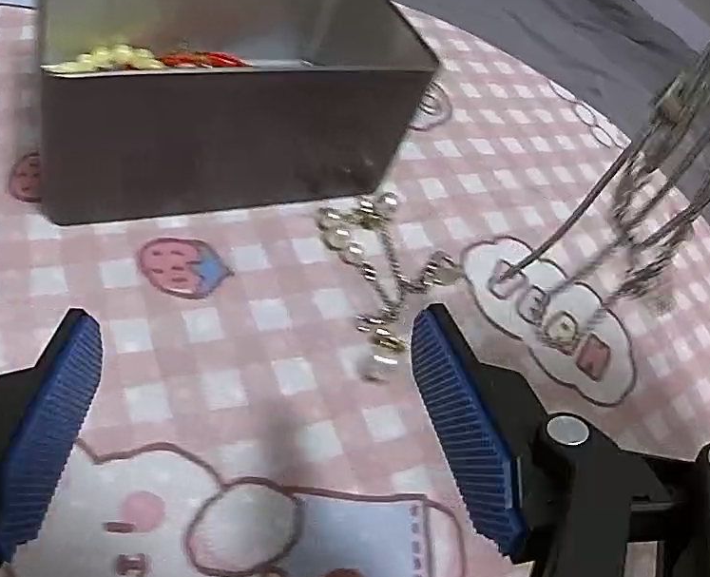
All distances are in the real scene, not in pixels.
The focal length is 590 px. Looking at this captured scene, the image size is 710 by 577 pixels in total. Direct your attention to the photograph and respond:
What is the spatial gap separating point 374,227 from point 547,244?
86 mm

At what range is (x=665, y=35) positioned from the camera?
113.3 cm

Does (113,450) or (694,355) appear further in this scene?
(694,355)

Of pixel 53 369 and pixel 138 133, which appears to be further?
pixel 138 133

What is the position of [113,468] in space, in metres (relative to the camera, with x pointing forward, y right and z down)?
(0.152, -0.065, 0.054)

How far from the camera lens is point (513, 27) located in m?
0.875

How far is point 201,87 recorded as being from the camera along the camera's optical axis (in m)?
0.163

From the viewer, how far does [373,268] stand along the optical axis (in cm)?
22.7

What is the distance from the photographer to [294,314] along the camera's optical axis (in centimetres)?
20.3

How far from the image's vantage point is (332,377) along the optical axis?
0.639 ft

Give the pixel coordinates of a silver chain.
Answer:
[630, 214]

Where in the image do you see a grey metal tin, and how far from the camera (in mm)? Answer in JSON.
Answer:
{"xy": [225, 112], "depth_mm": 176}

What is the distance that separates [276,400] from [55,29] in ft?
0.585

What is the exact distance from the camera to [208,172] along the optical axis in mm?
197

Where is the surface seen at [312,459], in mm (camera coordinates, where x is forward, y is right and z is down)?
(176, -12, 53)

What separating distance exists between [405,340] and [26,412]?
0.151 m

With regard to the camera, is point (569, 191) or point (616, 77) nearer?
point (569, 191)

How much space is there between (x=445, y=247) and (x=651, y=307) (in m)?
0.120

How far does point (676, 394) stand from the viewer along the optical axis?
24.4 centimetres
